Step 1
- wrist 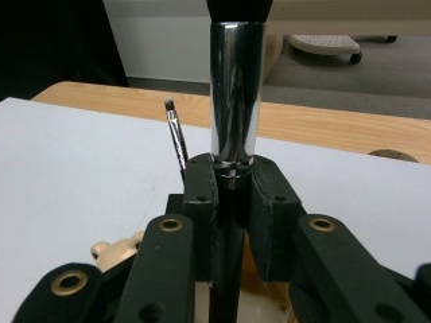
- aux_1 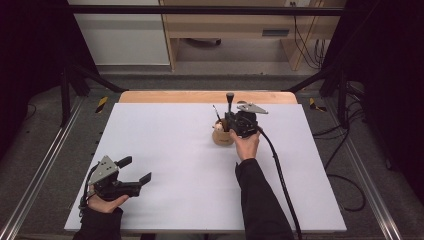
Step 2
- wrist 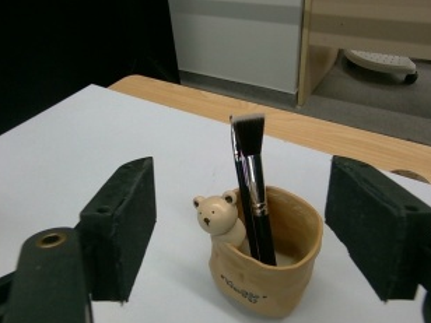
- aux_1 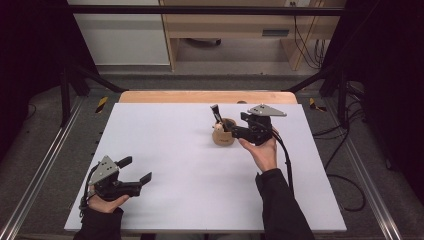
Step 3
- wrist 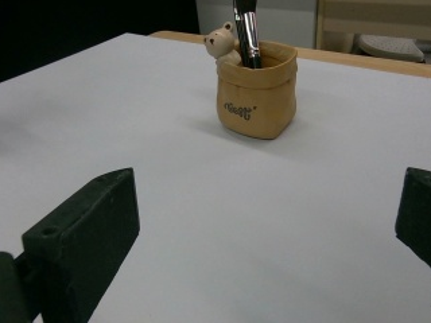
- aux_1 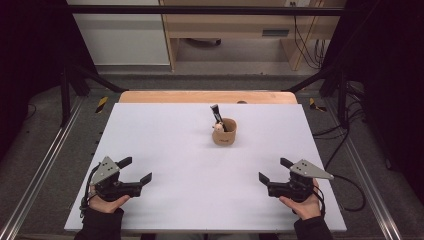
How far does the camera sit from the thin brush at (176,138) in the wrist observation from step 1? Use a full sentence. Relative to the camera, the thin brush at (176,138) in the wrist observation from step 1 sits at a depth of 13.5 centimeters.
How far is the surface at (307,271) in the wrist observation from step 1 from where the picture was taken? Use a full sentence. The surface at (307,271) in the wrist observation from step 1 appears at a camera distance of 6.2 centimeters.
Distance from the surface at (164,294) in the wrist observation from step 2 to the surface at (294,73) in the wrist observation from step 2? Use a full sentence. Going straight from the surface at (294,73) in the wrist observation from step 2 to the surface at (164,294) in the wrist observation from step 2 covers 138.8 centimeters.
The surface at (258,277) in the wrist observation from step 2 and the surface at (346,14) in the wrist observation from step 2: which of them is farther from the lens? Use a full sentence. Given the surface at (258,277) in the wrist observation from step 2 and the surface at (346,14) in the wrist observation from step 2, the farther one from the lens is the surface at (346,14) in the wrist observation from step 2.
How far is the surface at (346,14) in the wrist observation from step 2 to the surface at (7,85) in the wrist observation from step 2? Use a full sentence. The estimated distance from the surface at (7,85) in the wrist observation from step 2 to the surface at (346,14) in the wrist observation from step 2 is 130.8 centimeters.
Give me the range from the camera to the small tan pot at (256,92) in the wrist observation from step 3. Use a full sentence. From the lens, the small tan pot at (256,92) in the wrist observation from step 3 is about 26.3 centimeters away.
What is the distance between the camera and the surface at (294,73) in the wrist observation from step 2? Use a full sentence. The surface at (294,73) in the wrist observation from step 2 has a depth from the camera of 146.5 centimeters.
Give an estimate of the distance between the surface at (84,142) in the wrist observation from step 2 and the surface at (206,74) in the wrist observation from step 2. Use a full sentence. The straight-line distance between the surface at (84,142) in the wrist observation from step 2 and the surface at (206,74) in the wrist observation from step 2 is 136.6 centimeters.
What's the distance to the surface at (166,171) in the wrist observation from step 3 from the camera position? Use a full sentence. The scene depth at the surface at (166,171) in the wrist observation from step 3 is 28.4 centimeters.
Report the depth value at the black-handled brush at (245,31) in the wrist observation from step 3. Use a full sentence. The black-handled brush at (245,31) in the wrist observation from step 3 is at a depth of 28.8 centimeters.
